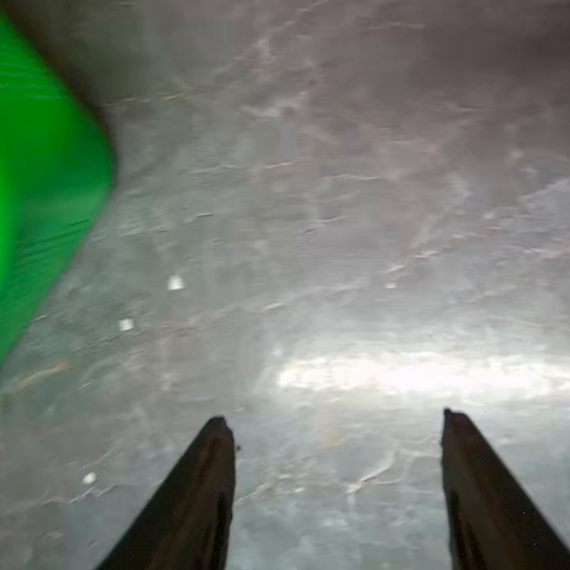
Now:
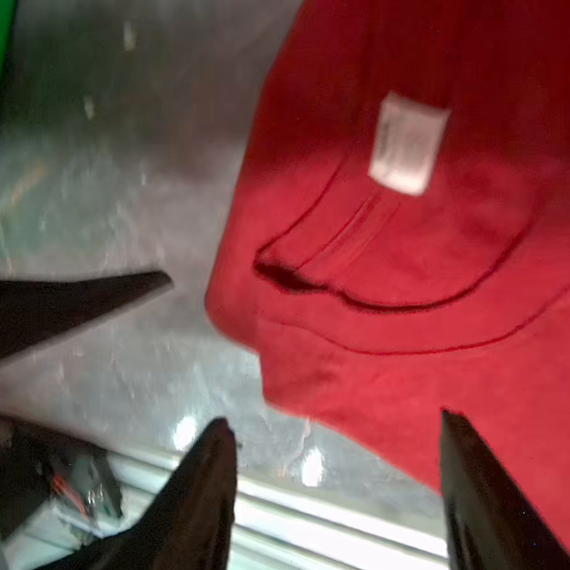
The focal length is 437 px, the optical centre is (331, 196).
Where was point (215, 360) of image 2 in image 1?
hidden
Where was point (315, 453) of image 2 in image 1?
out of view
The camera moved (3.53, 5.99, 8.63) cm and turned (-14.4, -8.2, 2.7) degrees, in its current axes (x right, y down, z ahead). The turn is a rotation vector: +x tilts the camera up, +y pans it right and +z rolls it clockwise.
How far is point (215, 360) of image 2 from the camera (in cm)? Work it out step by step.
Same point in image 1: hidden, so can't triangulate
Estimated depth ≈ 25.2 cm
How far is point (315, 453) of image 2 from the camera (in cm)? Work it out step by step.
Same point in image 1: out of view, so can't triangulate
Estimated depth ≈ 24.0 cm
